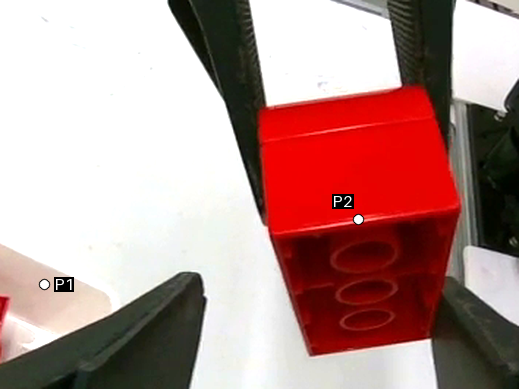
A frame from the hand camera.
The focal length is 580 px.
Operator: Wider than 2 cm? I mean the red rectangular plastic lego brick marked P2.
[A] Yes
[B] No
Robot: [A] Yes
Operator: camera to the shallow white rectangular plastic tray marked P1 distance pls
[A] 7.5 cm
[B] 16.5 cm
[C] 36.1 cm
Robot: [C] 36.1 cm
